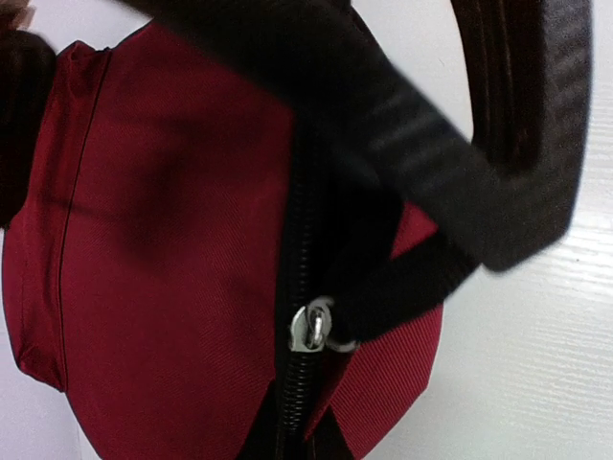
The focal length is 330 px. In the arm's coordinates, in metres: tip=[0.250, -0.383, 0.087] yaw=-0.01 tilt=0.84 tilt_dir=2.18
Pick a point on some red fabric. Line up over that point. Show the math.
Red fabric: pixel (144, 240)
Where the gripper would land: (386, 345)
Offset right in the picture: about -0.078 m
Offset up in the picture: about 0.052 m
Picture right, in the arm's axes = (cos(yaw), sin(yaw)) = (cos(-0.01), sin(-0.01)) = (1.000, -0.010)
Picture up, in the arm's axes = (-sin(yaw), cos(yaw)) = (0.010, 1.000)
Move = offset right * picture right + offset up * picture up = -0.078 * (1.000, -0.010) + 0.052 * (0.010, 1.000) = (-0.077, 0.053) m
New position = tip + move = (0.250, -0.383) + (-0.077, 0.053) = (0.173, -0.330) m
Distance to move = sqrt((-0.077)^2 + 0.053^2) = 0.093 m
Lined up already (within 0.02 m)? 0.093 >= 0.02, so no
